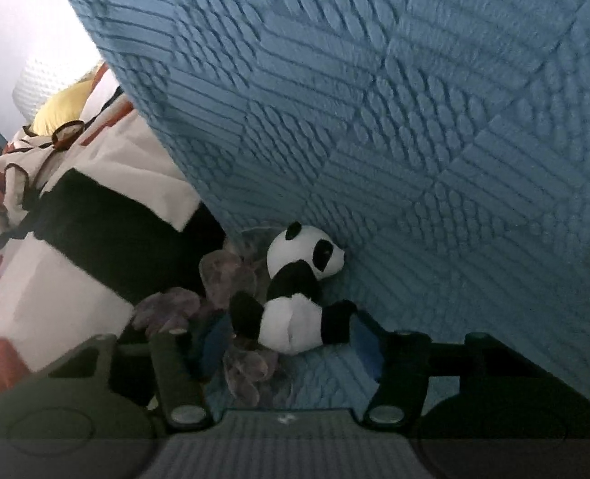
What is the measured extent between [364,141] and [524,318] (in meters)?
0.151

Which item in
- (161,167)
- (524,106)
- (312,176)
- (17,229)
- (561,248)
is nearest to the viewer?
(524,106)

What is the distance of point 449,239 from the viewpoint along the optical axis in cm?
19.5

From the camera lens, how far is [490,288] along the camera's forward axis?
7.73 inches

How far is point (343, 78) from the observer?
0.147 m

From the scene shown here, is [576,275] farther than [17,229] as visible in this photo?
No

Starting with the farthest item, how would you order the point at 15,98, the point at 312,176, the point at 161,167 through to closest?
the point at 15,98 > the point at 161,167 > the point at 312,176

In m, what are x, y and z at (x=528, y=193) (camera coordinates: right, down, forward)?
(0.116, -0.023, 0.140)

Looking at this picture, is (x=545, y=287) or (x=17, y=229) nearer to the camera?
(x=545, y=287)

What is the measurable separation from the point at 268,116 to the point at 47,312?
22.7 centimetres

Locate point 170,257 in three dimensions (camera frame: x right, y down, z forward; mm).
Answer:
(-104, 15, 271)

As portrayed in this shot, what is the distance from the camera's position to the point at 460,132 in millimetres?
138

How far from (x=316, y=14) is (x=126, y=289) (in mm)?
236

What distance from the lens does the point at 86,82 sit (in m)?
0.884

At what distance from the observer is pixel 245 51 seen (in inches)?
6.12

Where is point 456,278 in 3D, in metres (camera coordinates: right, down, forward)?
(0.109, 0.026, 0.211)

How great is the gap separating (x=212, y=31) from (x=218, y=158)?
3.85 inches

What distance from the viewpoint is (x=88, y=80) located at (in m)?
0.903

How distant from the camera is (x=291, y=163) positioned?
20.8 cm

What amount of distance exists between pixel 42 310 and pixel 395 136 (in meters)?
0.282

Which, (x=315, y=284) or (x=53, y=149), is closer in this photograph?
(x=315, y=284)

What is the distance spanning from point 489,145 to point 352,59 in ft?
0.242

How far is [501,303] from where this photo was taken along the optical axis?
19.1 centimetres
